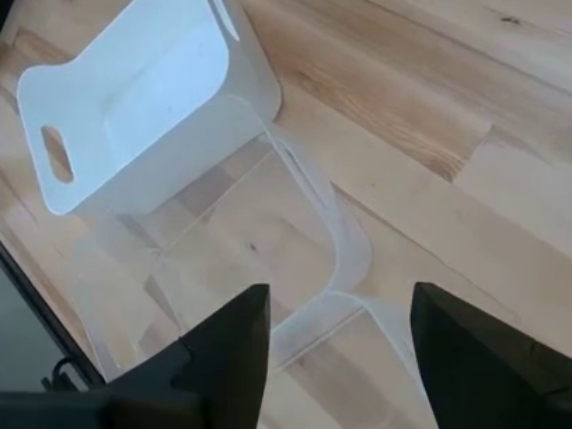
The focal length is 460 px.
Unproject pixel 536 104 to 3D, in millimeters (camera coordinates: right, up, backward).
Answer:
(149, 65, -268)

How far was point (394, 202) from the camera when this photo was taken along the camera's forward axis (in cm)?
30.6

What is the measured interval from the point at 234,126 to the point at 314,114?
60 millimetres

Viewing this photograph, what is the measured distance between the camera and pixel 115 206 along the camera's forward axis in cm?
39.7

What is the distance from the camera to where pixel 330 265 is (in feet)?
1.07

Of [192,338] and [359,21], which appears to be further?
[359,21]

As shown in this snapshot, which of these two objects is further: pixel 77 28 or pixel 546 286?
pixel 77 28

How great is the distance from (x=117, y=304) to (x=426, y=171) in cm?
30.7

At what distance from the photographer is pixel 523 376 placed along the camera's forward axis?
0.06 meters

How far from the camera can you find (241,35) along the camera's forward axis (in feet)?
1.07

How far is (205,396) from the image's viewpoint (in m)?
0.06

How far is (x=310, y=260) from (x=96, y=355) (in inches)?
9.83

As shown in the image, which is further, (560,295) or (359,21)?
(359,21)

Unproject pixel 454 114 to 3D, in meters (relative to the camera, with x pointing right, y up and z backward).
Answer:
(0.109, 0.064, -0.291)

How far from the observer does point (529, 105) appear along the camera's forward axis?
26.9 cm

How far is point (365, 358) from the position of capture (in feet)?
1.01

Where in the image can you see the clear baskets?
(253, 237)

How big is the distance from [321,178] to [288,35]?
11.9 centimetres
